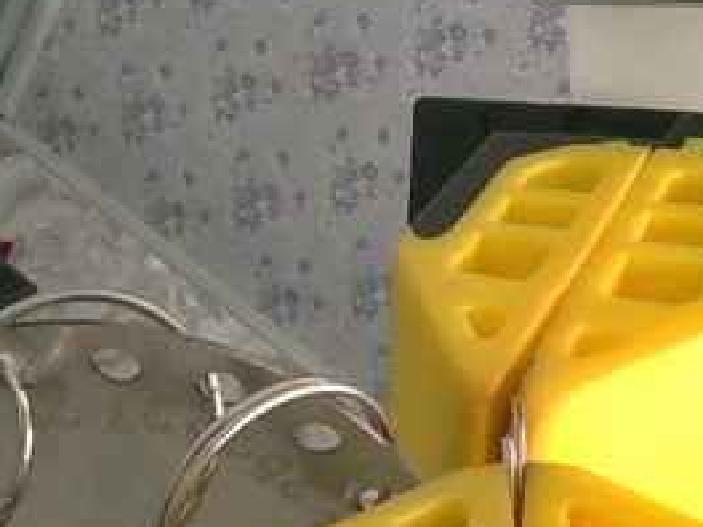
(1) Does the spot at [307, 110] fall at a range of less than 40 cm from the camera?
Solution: No
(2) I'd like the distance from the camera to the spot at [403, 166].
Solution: Around 77.4 cm.
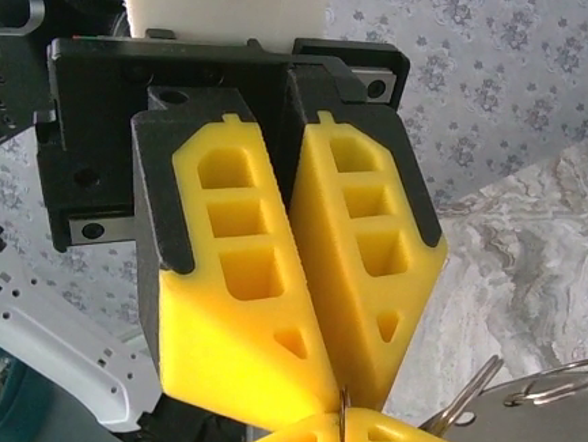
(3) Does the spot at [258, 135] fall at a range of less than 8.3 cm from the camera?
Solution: No
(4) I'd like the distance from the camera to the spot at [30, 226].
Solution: Around 75.5 cm.
